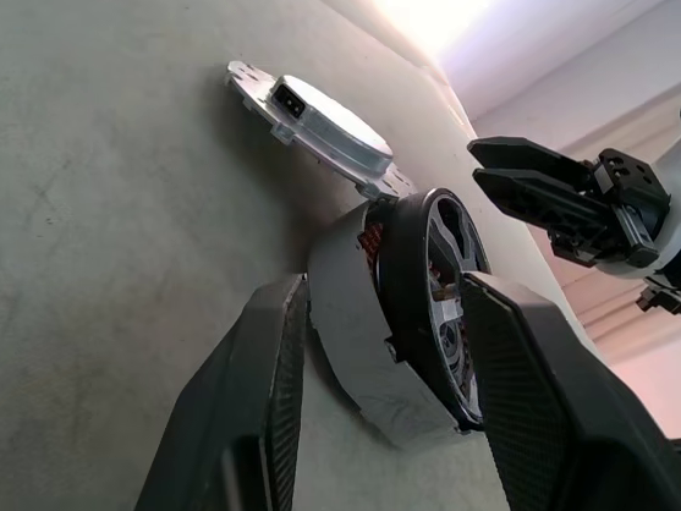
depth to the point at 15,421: 0.078 m
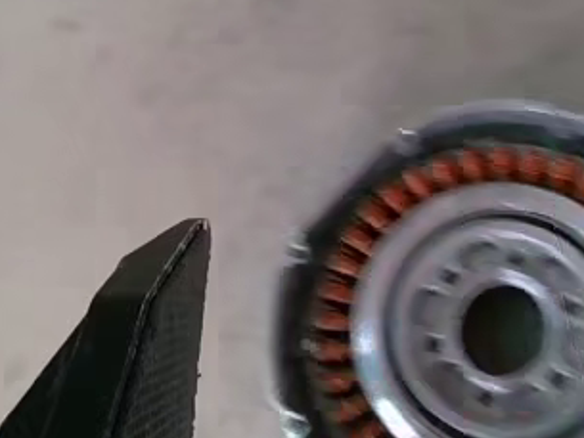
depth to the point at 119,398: 0.072 m
